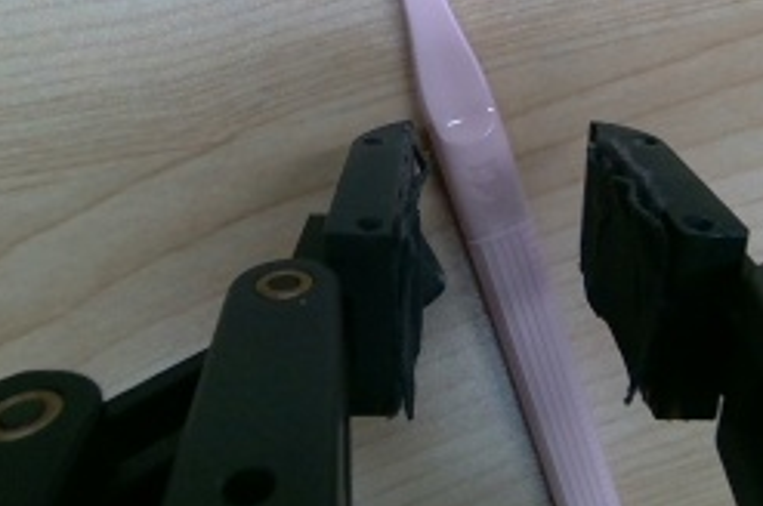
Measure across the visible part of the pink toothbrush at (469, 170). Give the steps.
Physical size: about 1.3 cm
Endpoints: (445, 179), (513, 157)
Size in pixels = sqrt((513 - 445)^2 + (179 - 157)^2) = 71 px
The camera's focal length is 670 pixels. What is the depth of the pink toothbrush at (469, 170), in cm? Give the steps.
Distance from the camera = focal length * physical size / size in pixels = 670 * 1.3 / 71 = 12.3 cm
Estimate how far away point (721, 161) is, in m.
0.130
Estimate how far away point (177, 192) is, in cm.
11.6
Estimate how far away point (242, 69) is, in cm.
11.4
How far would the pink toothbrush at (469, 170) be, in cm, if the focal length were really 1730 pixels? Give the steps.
Distance from the camera = focal length * physical size / size in pixels = 1730 * 1.3 / 71 = 31.7 cm
